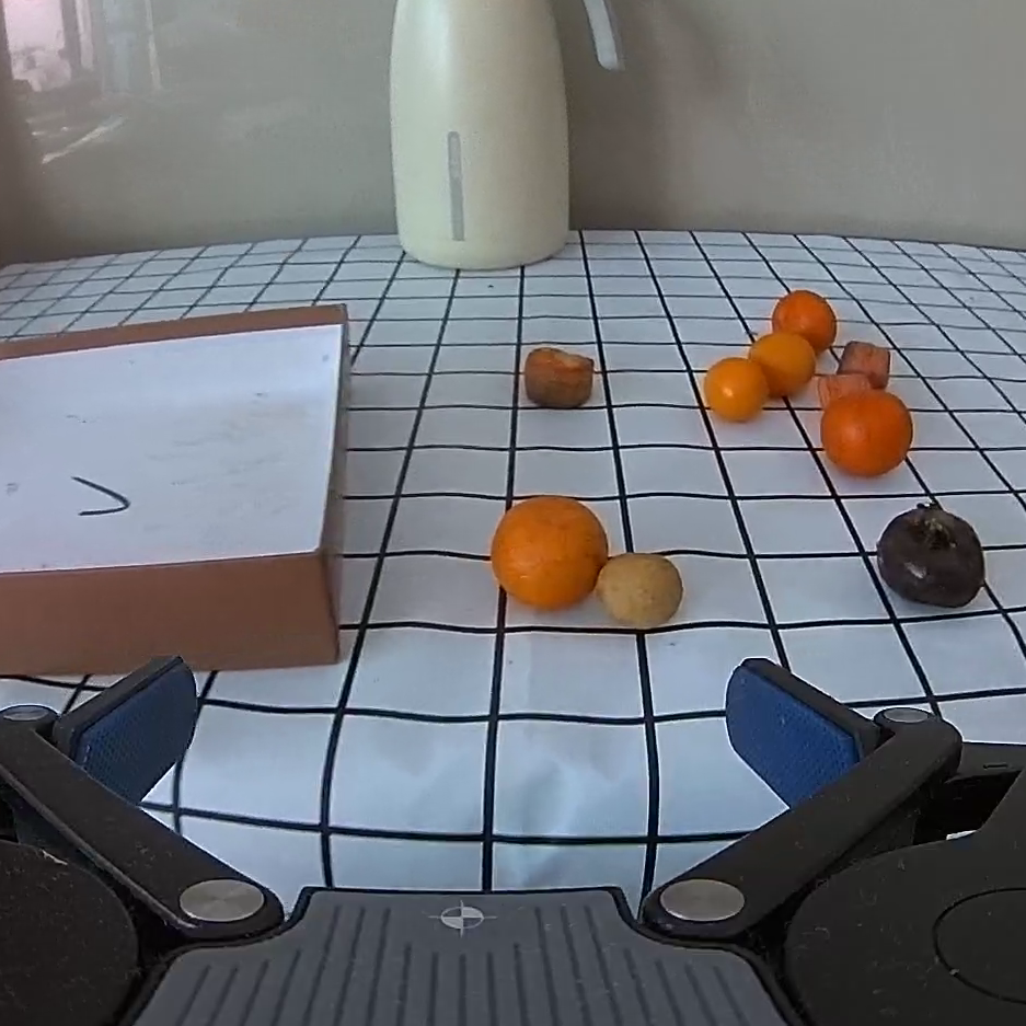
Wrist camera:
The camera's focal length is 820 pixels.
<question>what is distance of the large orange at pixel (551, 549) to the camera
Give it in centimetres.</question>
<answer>Around 27.1 centimetres.</answer>
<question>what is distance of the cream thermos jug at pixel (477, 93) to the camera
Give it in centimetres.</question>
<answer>Around 52.6 centimetres.</answer>
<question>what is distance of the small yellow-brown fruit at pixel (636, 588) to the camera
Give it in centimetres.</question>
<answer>Around 26.3 centimetres.</answer>
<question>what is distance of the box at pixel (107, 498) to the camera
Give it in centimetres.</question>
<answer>Around 35.2 centimetres.</answer>
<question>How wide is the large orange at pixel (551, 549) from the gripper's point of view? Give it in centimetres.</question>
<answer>The large orange at pixel (551, 549): about 3.8 centimetres.</answer>
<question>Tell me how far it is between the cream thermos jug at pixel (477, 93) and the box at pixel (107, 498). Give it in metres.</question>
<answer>0.367 metres</answer>
